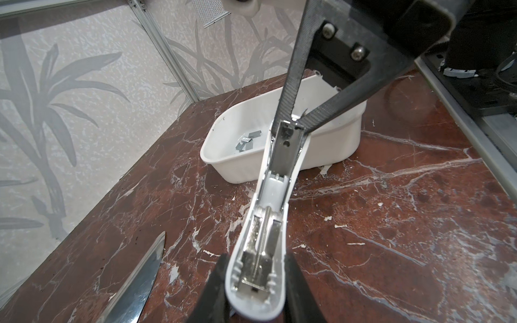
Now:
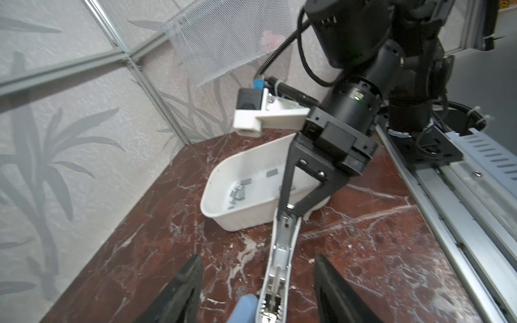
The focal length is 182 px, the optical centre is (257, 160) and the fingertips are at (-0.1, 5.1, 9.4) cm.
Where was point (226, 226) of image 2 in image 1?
[228, 177]
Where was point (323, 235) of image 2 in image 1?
[344, 191]
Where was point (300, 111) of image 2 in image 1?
out of view
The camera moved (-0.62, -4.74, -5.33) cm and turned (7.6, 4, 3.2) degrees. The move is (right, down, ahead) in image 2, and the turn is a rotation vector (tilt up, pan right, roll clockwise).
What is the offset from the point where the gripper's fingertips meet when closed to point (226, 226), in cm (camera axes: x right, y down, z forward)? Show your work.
Same point in image 1: (228, 177)
Lens distortion: small, but non-square pixels can throw off triangulation
Depth by eye ≈ 32.5 cm
Right of the camera ≈ -5.6 cm
Down from the camera ≈ 11.0 cm
From the fingertips = (right, down, depth) - fingertips = (-5.6, 11.0, 32.5) - (-0.1, 5.1, 9.4) = (-5.5, 5.9, 23.1) cm
Between the fingers? no
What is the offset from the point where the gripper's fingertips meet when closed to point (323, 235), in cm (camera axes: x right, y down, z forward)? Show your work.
Same point in image 1: (344, 191)
Lens distortion: small, but non-square pixels can throw off triangulation
Depth by eye ≈ 27.5 cm
Right of the camera ≈ 9.9 cm
Down from the camera ≈ 10.7 cm
From the fingertips = (right, down, depth) - fingertips = (9.9, 10.7, 27.5) - (-0.1, 5.1, 9.4) = (10.0, 5.6, 18.1) cm
Between the fingers? no
